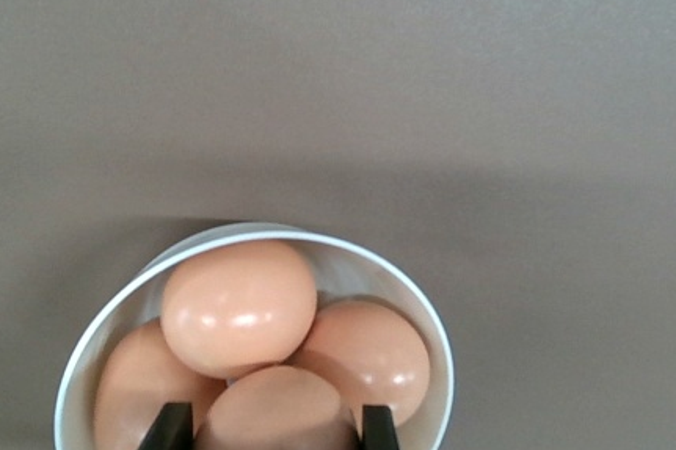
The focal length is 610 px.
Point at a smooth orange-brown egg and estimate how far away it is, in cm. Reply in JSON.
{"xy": [363, 347], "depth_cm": 17.8}
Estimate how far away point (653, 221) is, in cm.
25.0
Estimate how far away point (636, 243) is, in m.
0.25
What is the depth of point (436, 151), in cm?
21.7
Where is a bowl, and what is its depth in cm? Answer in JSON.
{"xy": [344, 268], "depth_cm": 19.7}
